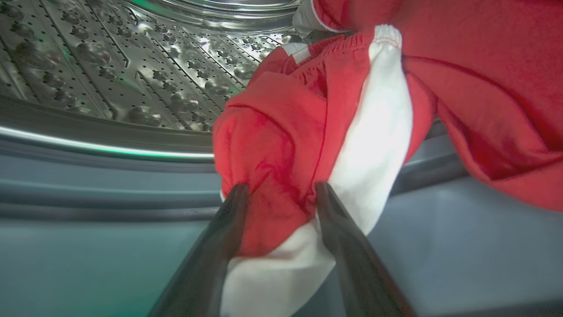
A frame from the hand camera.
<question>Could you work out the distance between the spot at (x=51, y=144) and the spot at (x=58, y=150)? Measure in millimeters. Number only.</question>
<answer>4</answer>
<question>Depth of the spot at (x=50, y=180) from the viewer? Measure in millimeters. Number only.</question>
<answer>101</answer>
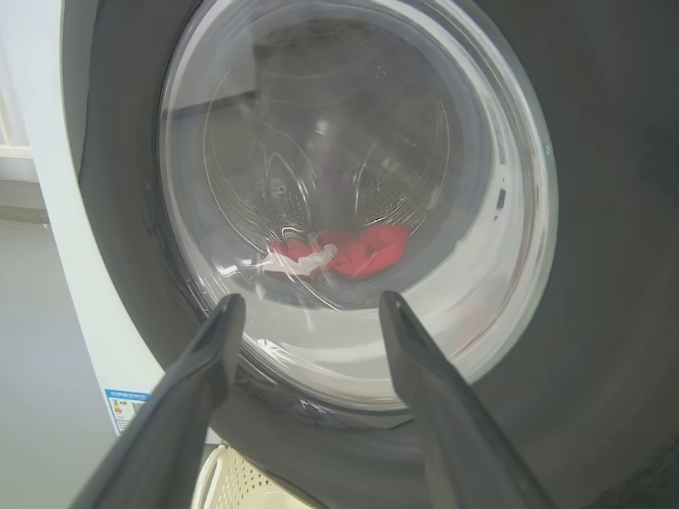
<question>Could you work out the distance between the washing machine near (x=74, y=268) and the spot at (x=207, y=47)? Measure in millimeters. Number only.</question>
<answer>294</answer>
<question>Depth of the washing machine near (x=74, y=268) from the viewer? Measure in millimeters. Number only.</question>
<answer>381</answer>
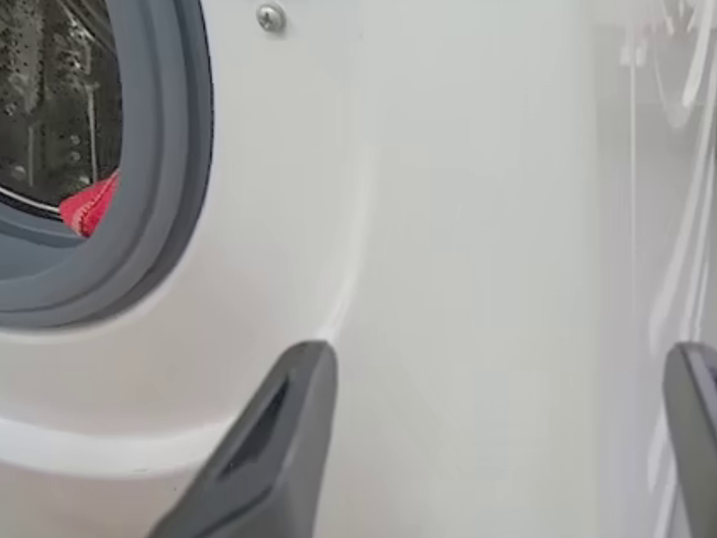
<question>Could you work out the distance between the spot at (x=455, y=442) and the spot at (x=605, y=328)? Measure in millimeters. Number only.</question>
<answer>80</answer>
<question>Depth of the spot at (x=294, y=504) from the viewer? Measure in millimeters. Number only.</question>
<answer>86</answer>
